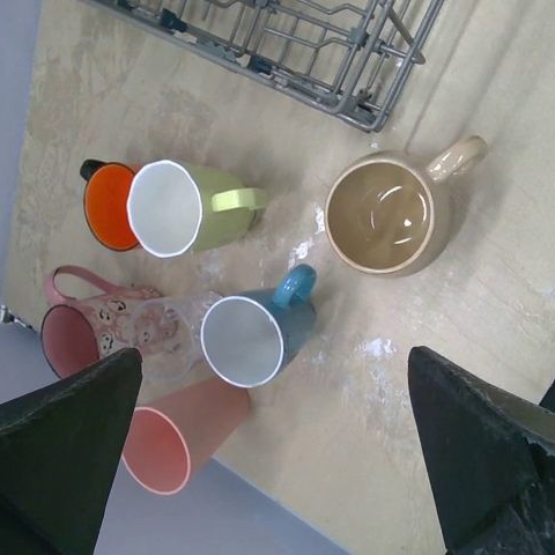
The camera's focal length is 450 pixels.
- Would you say the orange cup at (109, 179) is left or right of the gripper?
- left
- how much distance between gripper fingers and the beige mug
- 11.7 inches
- Advance the TCP 9.3 inches along its approach direction: would it remain short of the orange cup at (109, 179)? Reply YES or NO.
- YES
